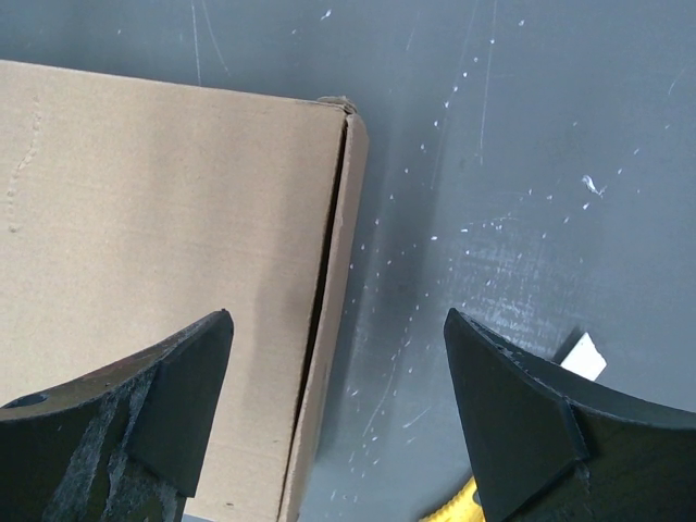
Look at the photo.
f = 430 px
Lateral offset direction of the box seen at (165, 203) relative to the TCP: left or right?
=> left
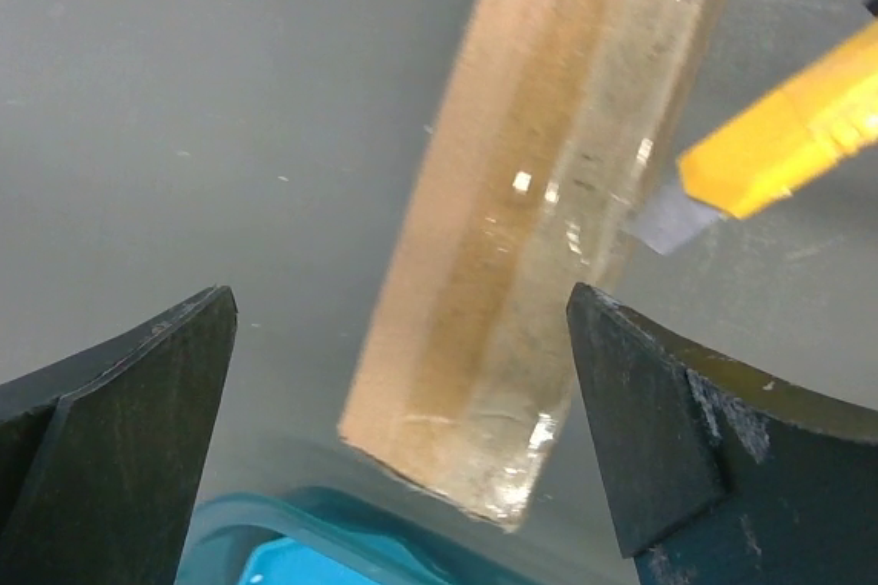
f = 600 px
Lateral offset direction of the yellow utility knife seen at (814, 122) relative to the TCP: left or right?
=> right
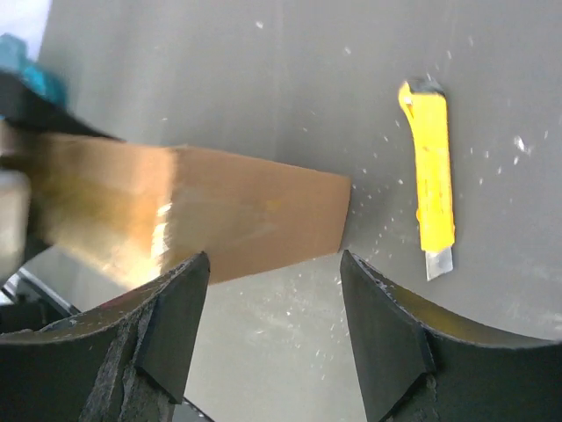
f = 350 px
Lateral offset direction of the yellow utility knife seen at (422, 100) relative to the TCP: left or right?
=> right
